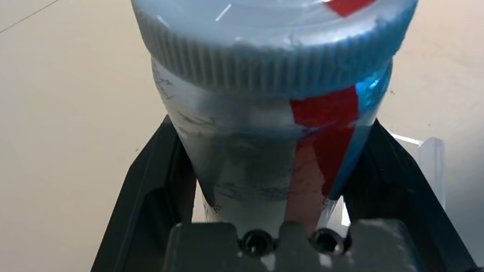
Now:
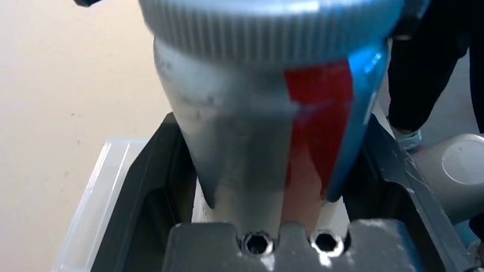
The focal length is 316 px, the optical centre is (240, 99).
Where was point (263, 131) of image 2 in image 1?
moved
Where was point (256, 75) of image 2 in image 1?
moved
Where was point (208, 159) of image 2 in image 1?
on the gripper
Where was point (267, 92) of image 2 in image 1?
moved
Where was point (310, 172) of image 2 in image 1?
on the gripper
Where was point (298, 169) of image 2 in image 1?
on the gripper
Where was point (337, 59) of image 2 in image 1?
on the gripper
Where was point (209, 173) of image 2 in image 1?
on the gripper
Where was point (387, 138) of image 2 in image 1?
on the gripper
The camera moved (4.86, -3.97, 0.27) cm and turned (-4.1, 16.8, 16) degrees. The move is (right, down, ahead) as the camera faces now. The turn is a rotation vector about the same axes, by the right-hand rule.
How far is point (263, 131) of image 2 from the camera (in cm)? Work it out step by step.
In image 1: it moved, so can't triangulate
Depth by eye: about 6.8 cm
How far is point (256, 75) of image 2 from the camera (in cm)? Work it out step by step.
In image 1: it moved, so can't triangulate
Depth by eye: about 6.1 cm
